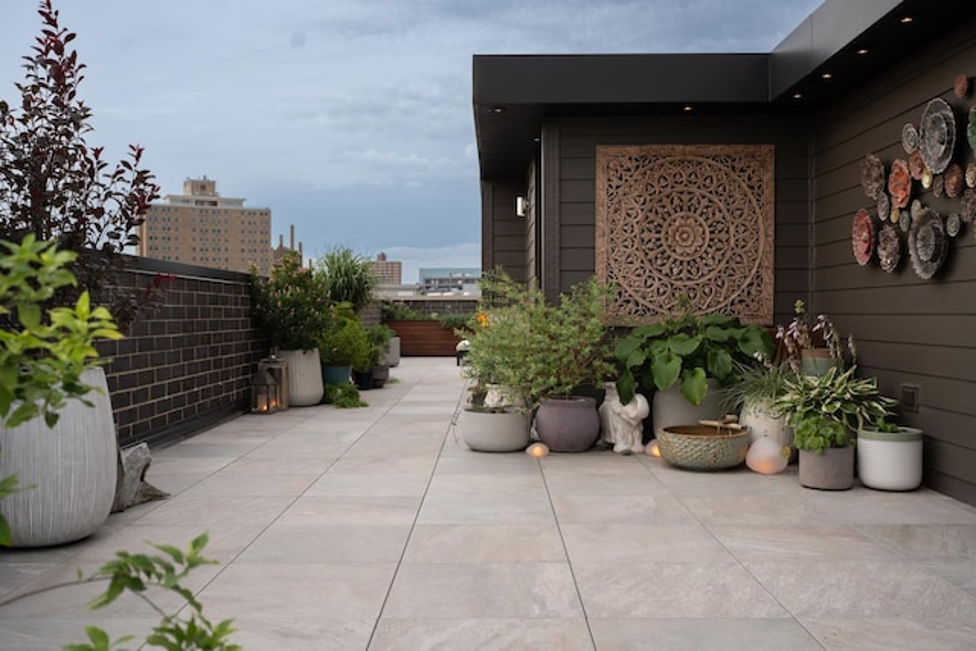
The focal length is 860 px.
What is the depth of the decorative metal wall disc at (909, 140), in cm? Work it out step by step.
Opposite edges: (909, 122), (909, 154)
True span ~ 17.4 cm
Apparent span = 154 - 122 = 32 px
Distance from the camera = focal length * true span / apparent span = 860 * 17.4 / 32 = 467.6 cm
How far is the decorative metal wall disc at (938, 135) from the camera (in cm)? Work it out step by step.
Opposite edges: (938, 97), (938, 174)
True span ~ 39.9 cm
Apparent span = 174 - 97 = 77 px
Distance from the camera = focal length * true span / apparent span = 860 * 39.9 / 77 = 445.6 cm
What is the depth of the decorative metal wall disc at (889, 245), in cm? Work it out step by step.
Opposite edges: (891, 223), (888, 273)
True span ~ 28.8 cm
Apparent span = sqrt((891 - 888)**2 + (273 - 223)**2) = 50 px
Distance from the camera = focal length * true span / apparent span = 860 * 28.8 / 50 = 495.4 cm
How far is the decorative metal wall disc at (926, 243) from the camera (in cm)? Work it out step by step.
Opposite edges: (925, 207), (932, 279)
True span ~ 38.1 cm
Apparent span = sqrt((932 - 925)**2 + (279 - 207)**2) = 72 px
Distance from the camera = focal length * true span / apparent span = 860 * 38.1 / 72 = 455.1 cm
